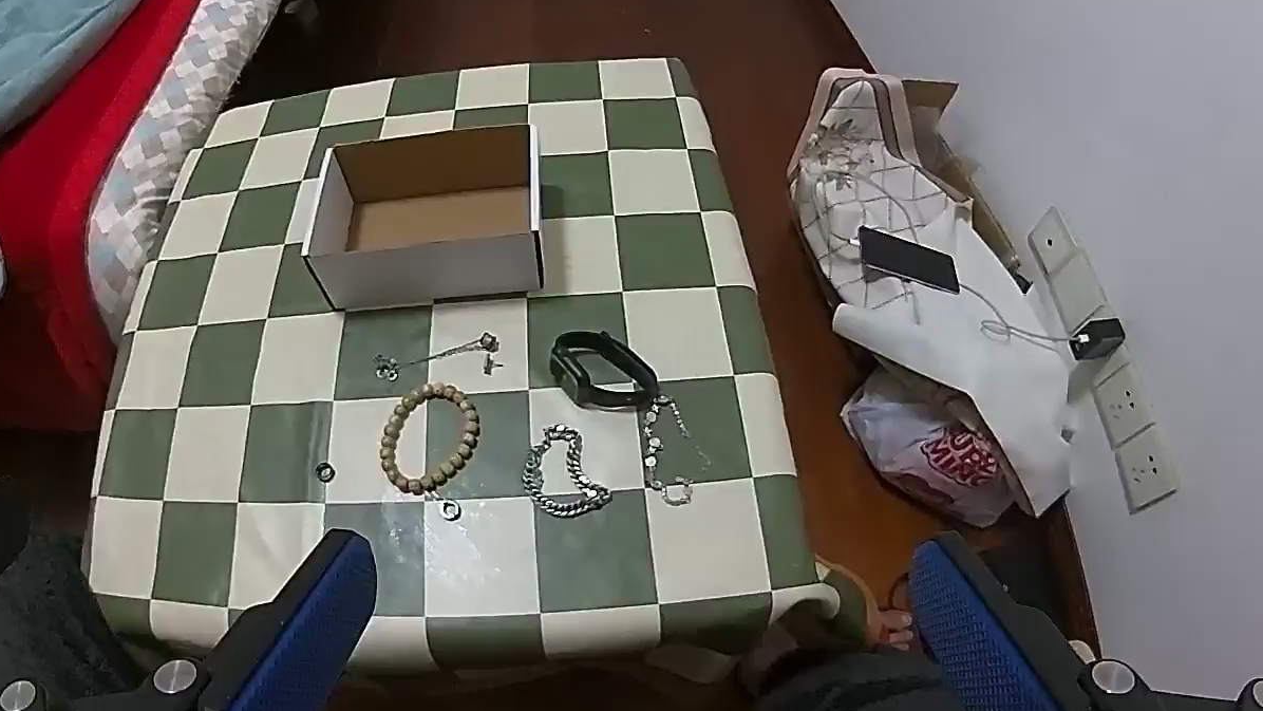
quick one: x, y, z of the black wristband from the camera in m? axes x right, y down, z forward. [-0.046, -0.007, 0.474]
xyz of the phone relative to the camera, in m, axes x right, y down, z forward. [0.343, -0.133, 0.854]
